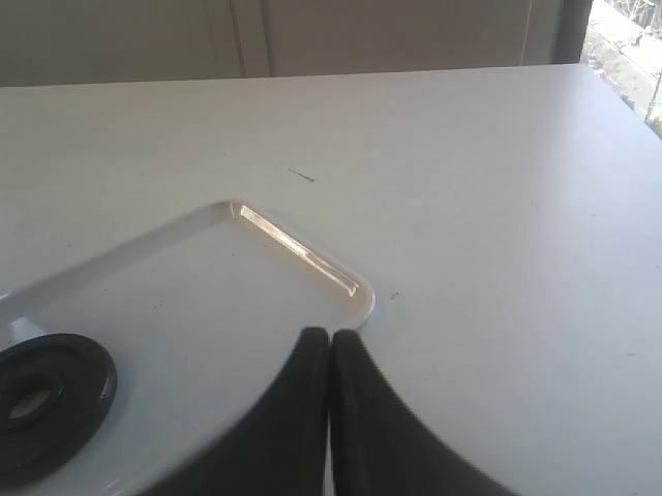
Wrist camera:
Q1. Fingertips to the tray located at (258, 270), what's the distance? No need to be exact.
A1. 0.26 metres

Q2. To center the plate located at (40, 398) on the gripper's axis, what sideways and vertical motion is required? No need to be exact.
A2. left 0.17 metres and down 0.13 metres

Q3. How far should I advance the hand so its fingertips are level with the plate located at (40, 398)? No need to be exact.
A3. 0.15 metres

